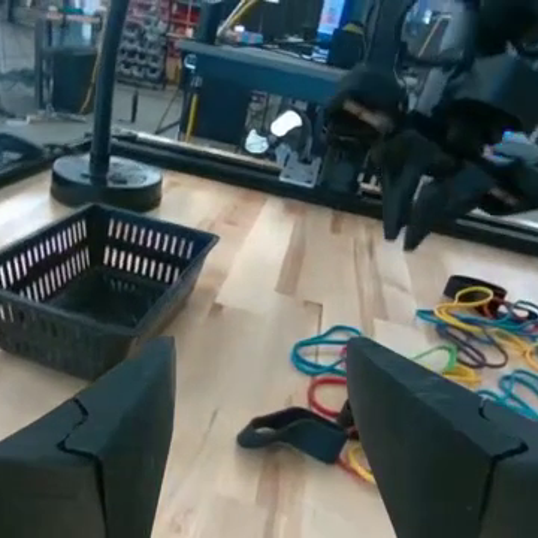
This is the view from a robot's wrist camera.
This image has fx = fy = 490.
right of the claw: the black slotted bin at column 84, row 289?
no
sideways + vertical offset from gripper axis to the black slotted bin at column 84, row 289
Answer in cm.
It's 11.5cm left and 8.3cm down in the gripper's frame.
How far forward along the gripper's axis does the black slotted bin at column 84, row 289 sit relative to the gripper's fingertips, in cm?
The black slotted bin at column 84, row 289 is 25.0cm ahead.
